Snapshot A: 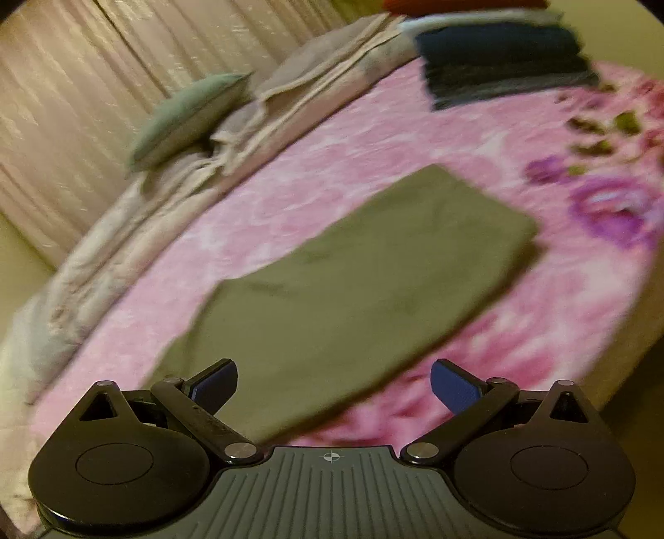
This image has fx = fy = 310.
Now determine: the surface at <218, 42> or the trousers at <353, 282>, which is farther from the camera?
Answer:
surface at <218, 42>
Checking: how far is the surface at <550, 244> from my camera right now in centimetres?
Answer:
19.5
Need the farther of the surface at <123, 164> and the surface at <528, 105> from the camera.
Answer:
surface at <123, 164>
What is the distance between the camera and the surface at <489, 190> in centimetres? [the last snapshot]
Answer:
26.7
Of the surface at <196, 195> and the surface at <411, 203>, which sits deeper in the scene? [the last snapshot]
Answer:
surface at <196, 195>
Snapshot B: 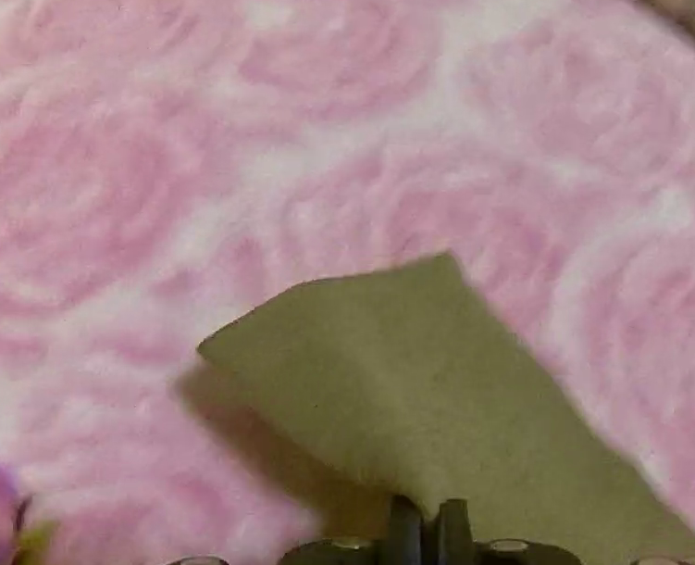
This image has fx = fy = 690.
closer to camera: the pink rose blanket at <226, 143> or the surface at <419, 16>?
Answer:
pink rose blanket at <226, 143>
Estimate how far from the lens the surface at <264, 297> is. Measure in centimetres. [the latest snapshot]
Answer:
22.8
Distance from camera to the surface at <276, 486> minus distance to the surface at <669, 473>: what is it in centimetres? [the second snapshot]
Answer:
-3.0
